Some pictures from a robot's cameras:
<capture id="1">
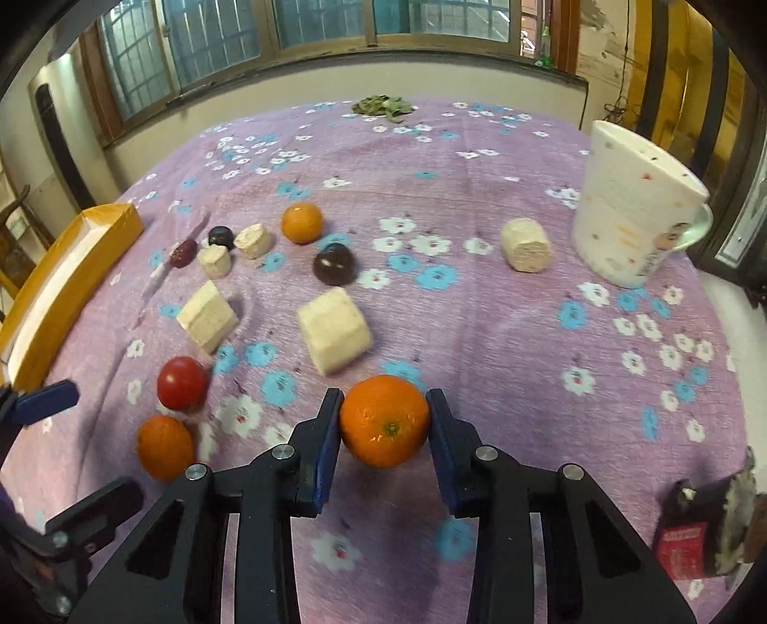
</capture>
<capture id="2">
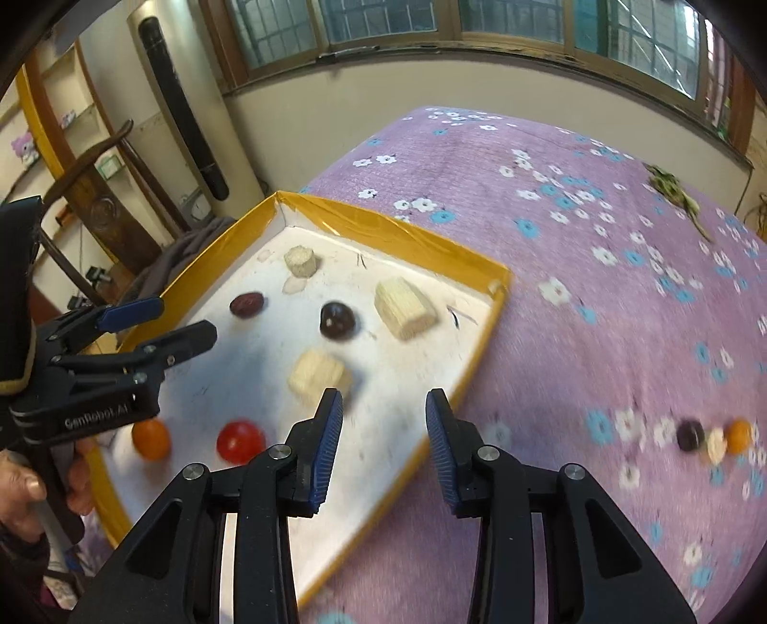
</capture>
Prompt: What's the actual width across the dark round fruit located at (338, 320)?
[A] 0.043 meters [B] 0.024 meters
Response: B

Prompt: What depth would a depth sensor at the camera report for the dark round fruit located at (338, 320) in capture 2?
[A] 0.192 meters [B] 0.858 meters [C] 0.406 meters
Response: A

